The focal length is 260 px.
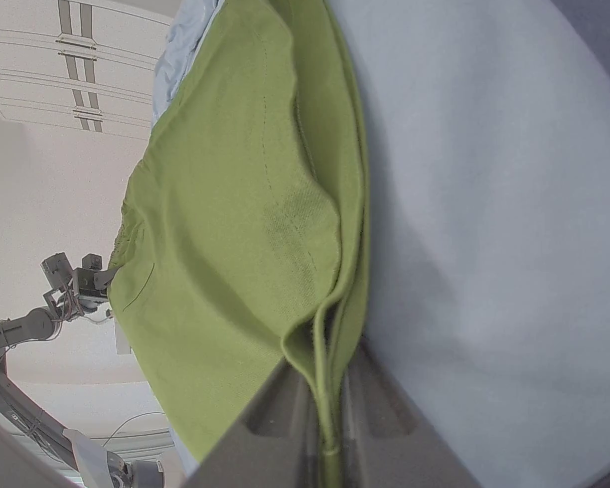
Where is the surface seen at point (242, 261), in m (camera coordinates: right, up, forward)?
(-0.029, -0.009, 0.119)

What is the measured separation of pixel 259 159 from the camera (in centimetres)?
10.4

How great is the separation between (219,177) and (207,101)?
0.06 meters

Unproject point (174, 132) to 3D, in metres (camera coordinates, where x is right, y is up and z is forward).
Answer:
(-0.111, 0.089, 0.191)

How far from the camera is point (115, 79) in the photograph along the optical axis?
1.19 metres

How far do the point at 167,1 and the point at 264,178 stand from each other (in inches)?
56.48

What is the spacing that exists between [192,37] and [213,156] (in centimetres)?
55.4

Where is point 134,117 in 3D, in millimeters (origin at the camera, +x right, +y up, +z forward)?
(-1369, 940, 1679)

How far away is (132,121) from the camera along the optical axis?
174.4cm

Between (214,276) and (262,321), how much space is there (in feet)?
0.13

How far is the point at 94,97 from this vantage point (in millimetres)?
1339

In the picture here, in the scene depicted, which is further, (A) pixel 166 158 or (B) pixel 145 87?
(B) pixel 145 87

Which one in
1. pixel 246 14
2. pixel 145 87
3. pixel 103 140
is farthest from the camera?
pixel 103 140

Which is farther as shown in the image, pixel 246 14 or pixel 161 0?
pixel 161 0

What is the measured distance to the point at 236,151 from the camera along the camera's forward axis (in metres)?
0.12

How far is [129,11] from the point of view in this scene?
2.437ft

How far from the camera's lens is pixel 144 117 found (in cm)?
170.2

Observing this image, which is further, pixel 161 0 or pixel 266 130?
pixel 161 0

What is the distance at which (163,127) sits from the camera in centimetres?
21.2

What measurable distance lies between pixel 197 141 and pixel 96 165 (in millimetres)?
2749

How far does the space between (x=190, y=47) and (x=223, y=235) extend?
0.61 m

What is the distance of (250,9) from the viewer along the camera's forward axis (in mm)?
96

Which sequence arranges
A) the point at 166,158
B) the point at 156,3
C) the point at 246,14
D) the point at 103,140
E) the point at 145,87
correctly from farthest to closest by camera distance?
the point at 103,140, the point at 145,87, the point at 156,3, the point at 166,158, the point at 246,14
